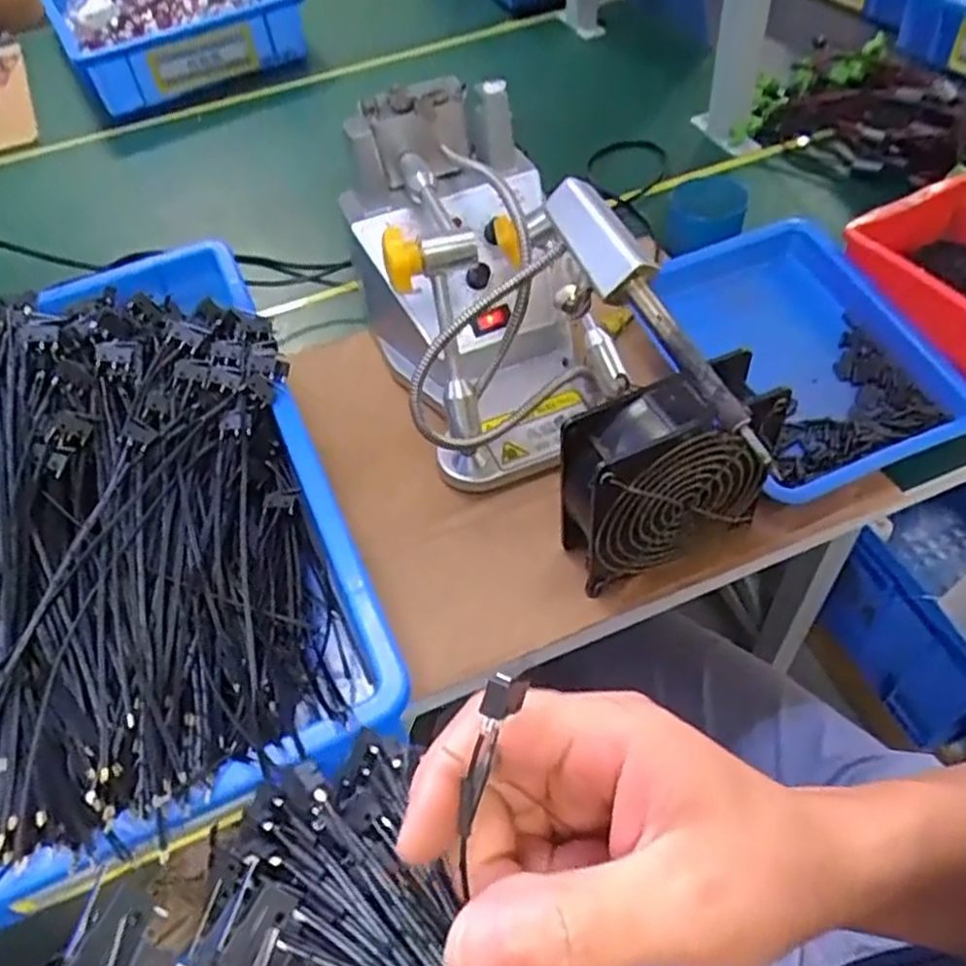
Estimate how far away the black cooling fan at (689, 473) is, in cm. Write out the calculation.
Edges: (560, 517), (790, 403)
Real size ~ 14.7 cm
Size in pixels = sqrt((790 - 560)**2 + (517 - 403)**2) = 257 px
Focal length ~ 770 px
Distance from the camera = focal length * real size / size in pixels = 770 * 14.7 / 257 = 44.0 cm
